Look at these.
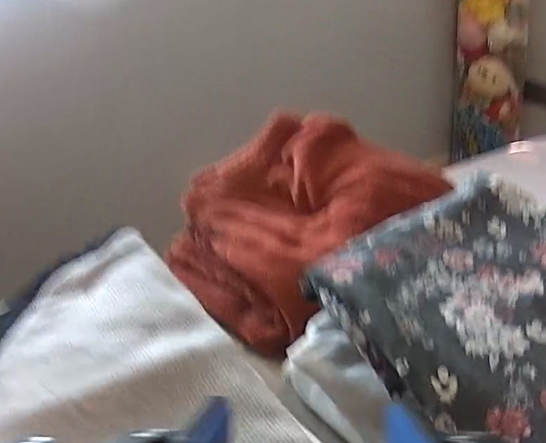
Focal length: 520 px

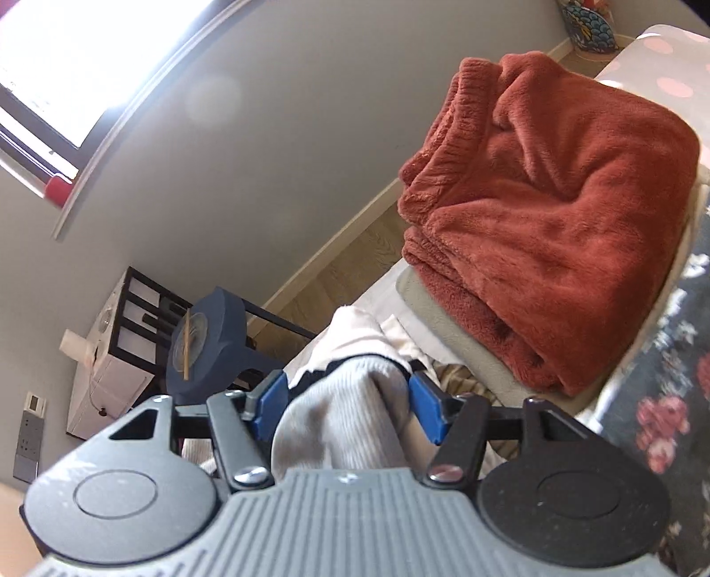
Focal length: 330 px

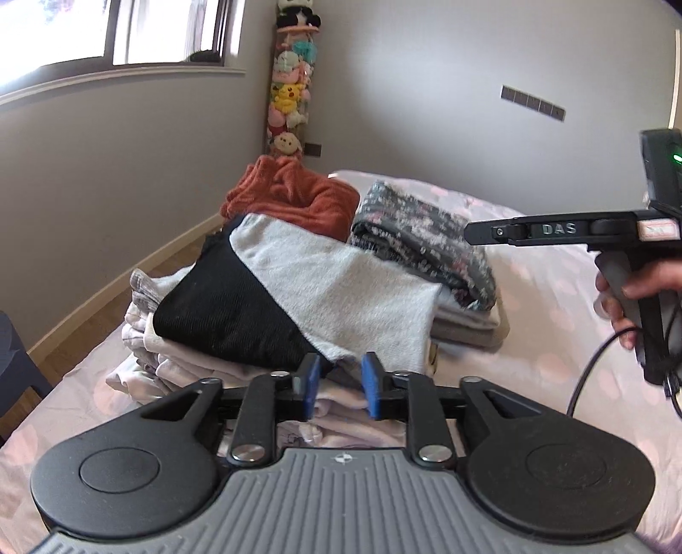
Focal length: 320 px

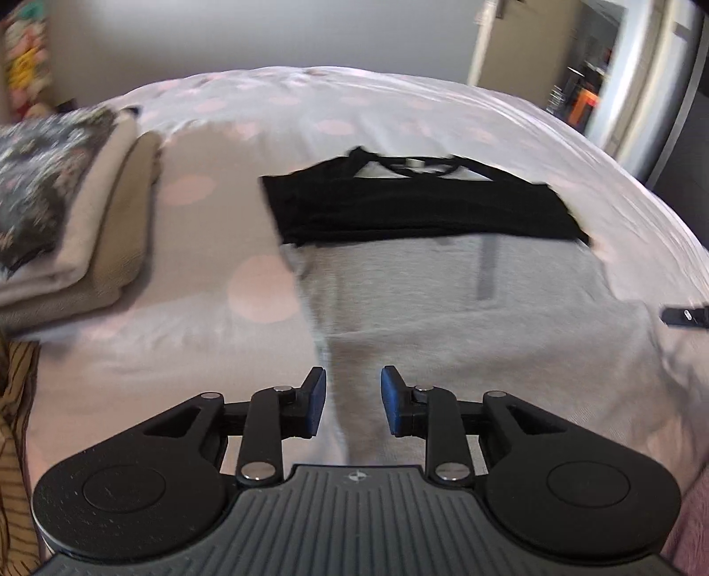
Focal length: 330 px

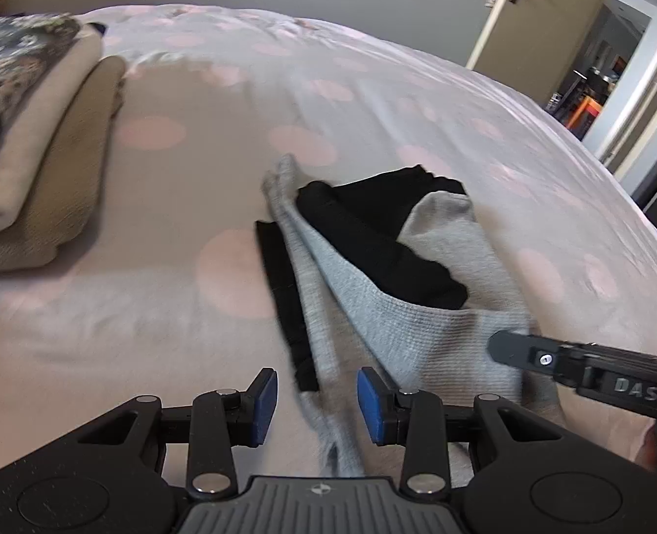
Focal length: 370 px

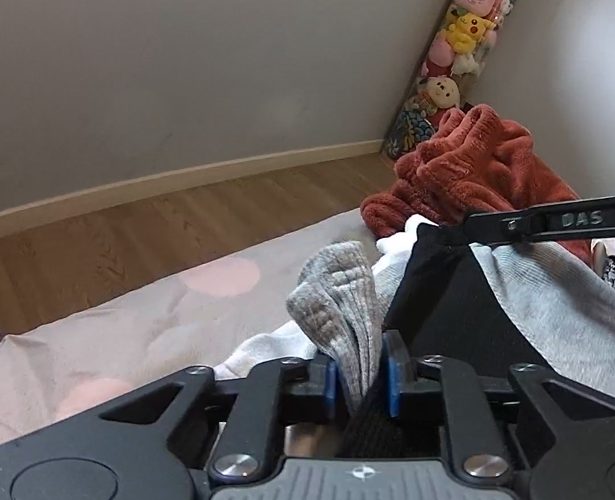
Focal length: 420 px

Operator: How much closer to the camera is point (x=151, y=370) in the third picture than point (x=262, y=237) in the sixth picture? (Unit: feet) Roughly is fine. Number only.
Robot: 3
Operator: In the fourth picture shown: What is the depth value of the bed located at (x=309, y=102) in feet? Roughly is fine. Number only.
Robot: 2
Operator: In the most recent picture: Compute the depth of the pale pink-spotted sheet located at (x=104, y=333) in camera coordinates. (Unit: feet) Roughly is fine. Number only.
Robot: 1
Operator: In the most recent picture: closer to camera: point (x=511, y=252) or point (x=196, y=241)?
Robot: point (x=511, y=252)
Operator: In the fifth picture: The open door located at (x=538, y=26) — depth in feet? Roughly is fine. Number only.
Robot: 5
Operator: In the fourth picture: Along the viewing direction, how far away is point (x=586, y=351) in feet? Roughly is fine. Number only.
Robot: 1
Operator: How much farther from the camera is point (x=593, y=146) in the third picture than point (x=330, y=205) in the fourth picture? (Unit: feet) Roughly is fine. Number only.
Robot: 3
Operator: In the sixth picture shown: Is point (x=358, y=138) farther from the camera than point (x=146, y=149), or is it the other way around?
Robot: point (x=358, y=138)
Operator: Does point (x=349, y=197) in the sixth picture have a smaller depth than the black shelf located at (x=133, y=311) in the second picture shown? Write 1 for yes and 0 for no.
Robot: 0
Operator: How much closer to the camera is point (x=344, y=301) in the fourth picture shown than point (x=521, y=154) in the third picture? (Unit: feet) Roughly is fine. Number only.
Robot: 4
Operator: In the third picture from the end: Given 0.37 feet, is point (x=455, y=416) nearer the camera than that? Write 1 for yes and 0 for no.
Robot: 1
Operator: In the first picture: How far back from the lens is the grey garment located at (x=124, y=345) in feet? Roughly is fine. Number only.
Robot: 1
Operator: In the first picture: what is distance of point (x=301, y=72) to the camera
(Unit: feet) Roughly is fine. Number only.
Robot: 5
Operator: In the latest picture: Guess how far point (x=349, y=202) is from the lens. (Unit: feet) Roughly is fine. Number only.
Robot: 5
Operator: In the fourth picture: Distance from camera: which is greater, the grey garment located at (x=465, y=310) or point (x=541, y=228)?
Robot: point (x=541, y=228)
